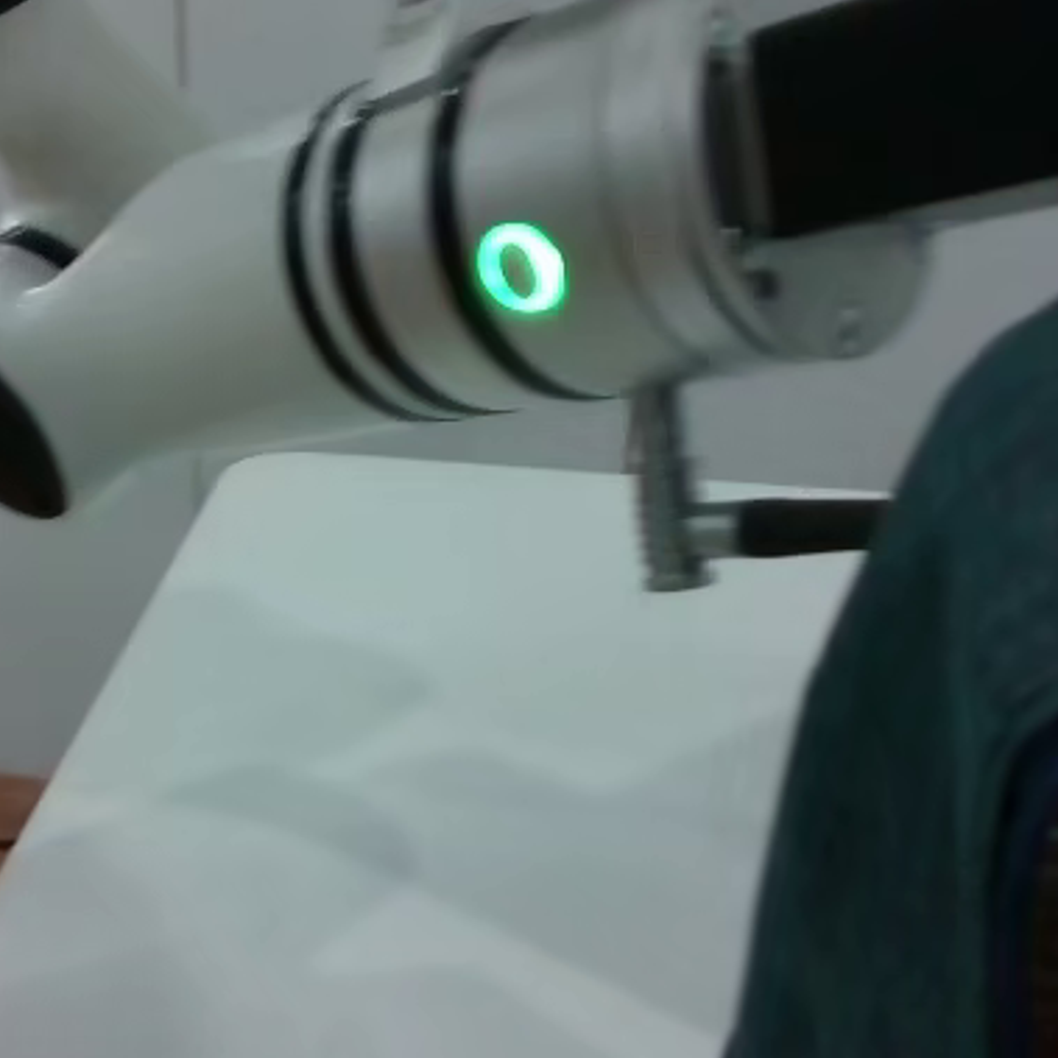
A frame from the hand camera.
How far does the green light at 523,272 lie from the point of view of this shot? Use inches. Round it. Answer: 11
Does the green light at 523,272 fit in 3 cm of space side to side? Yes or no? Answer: yes
